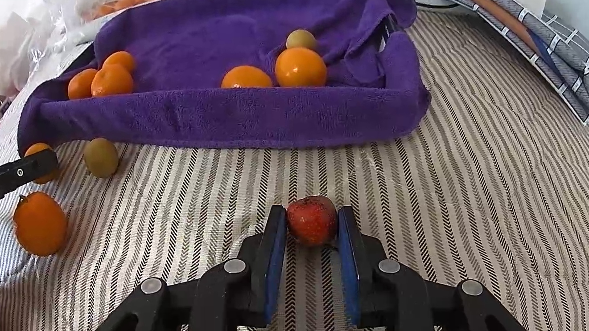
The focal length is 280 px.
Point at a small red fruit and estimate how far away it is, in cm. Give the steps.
Pixel: (312, 222)
Edge pixels: (308, 196), (315, 246)
Size in pixels = sqrt((315 - 308)^2 + (246 - 196)^2) = 50 px
Actual size: about 2.1 cm
Distance from the camera = focal length * actual size / size in pixels = 280 * 2.1 / 50 = 11.8 cm
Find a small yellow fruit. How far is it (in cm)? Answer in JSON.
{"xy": [300, 38], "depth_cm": 20.5}
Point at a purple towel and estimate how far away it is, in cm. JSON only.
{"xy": [183, 42], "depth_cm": 25.6}
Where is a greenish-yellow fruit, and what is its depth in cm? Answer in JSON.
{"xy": [101, 159], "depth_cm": 14.0}
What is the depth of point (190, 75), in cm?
21.2
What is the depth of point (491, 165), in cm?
14.5
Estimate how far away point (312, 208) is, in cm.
11.0
